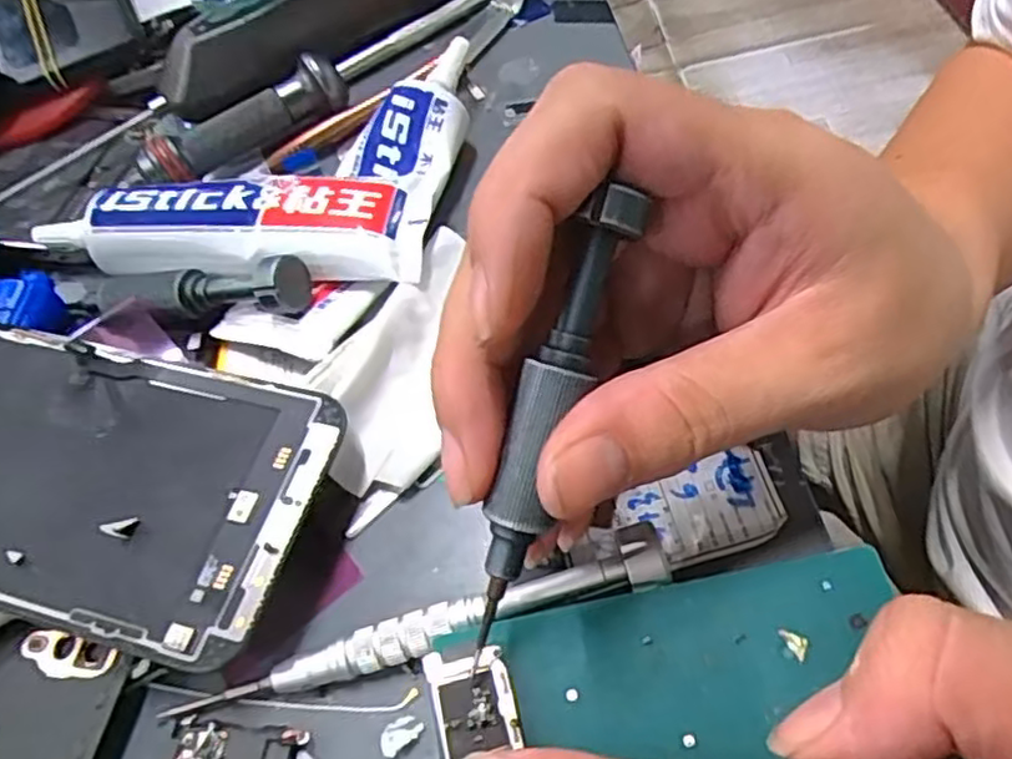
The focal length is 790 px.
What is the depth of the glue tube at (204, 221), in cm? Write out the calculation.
Endpoints: (32, 228), (421, 238)
Real size ≈ 12.6 cm
Apparent size = sqrt((421 - 32)^2 + (238 - 228)^2) = 389 px
Depth = focal length * real size / apparent size = 790 * 12.6 / 389 = 25.6 cm
